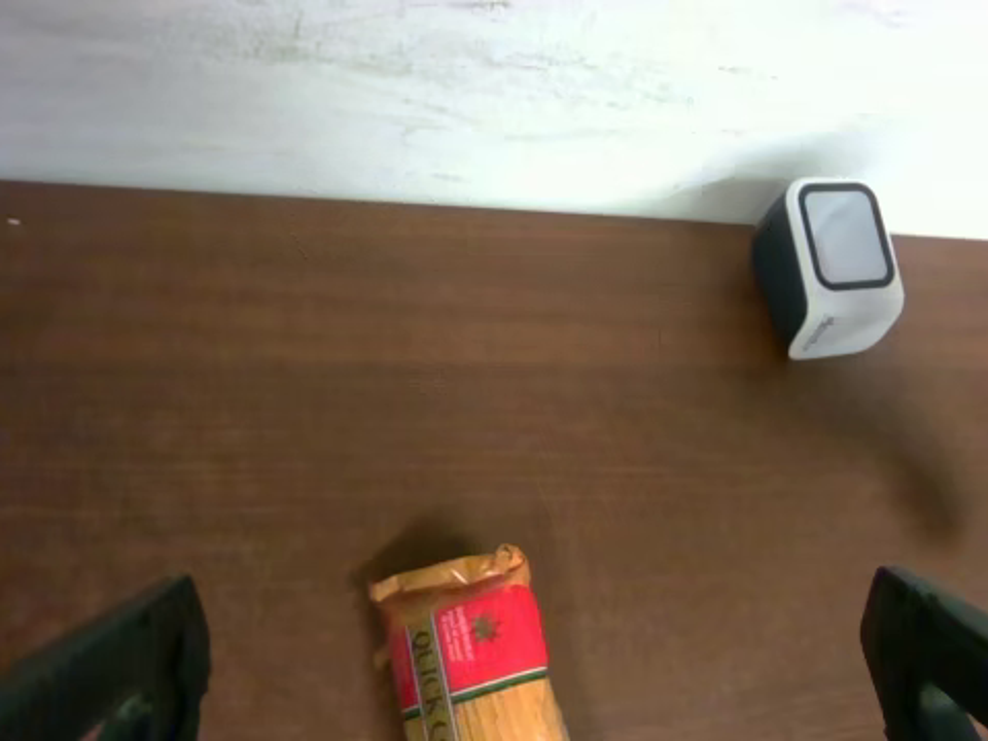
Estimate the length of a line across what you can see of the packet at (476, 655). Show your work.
True size ≈ 7.9 cm
Edge pixels: (394, 674), (541, 641)
Size in the image = √((541 − 394)² + (674 − 641)²) = 151 px
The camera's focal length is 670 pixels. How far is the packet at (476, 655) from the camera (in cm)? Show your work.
Depth = focal length × true size ÷ size in the image = 670 × 7.9 ÷ 151 = 35.1 cm
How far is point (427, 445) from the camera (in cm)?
43.7
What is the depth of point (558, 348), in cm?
49.7
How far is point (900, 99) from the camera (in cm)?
50.3
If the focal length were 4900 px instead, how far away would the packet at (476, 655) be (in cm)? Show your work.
Depth = focal length × true size ÷ size in the image = 4900 × 7.9 ÷ 151 = 256.4 cm
